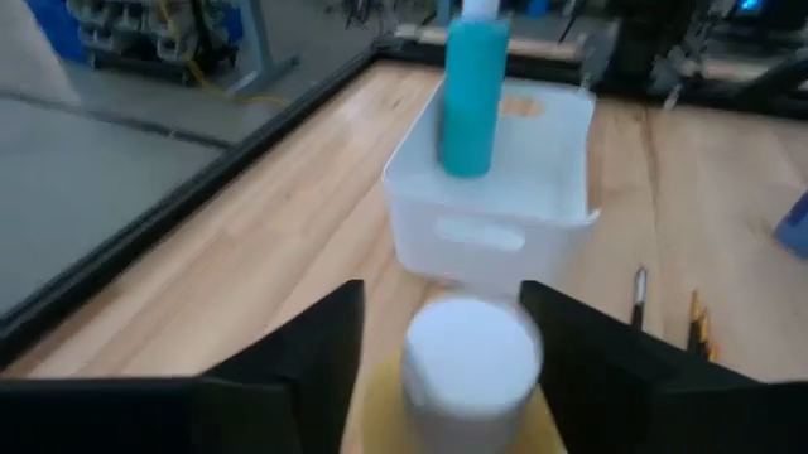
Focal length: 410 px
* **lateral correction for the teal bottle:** right
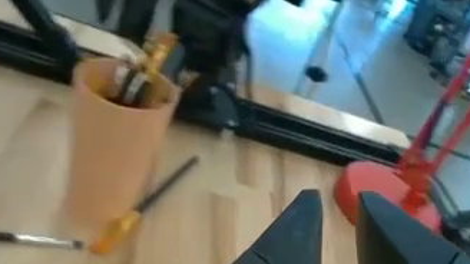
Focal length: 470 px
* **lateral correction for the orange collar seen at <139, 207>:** left
